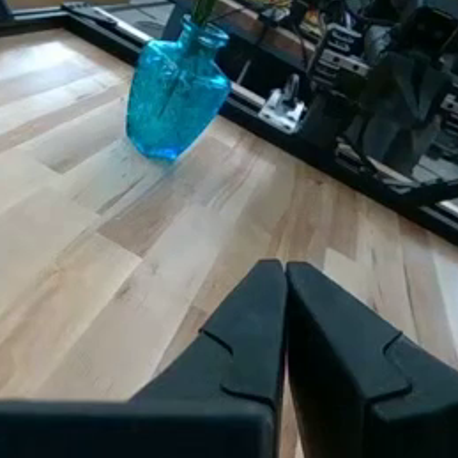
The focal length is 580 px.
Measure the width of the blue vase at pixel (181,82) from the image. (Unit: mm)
80

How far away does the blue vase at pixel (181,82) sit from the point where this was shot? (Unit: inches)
19.6

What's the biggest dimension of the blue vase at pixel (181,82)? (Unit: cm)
12.5

